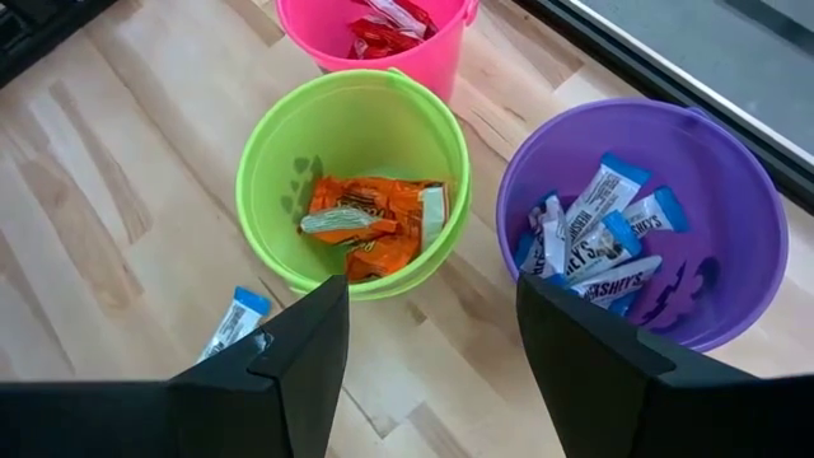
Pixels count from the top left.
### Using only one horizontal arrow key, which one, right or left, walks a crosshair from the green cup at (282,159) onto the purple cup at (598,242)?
right

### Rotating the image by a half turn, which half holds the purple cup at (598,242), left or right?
left

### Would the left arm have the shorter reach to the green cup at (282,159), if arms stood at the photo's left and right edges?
yes

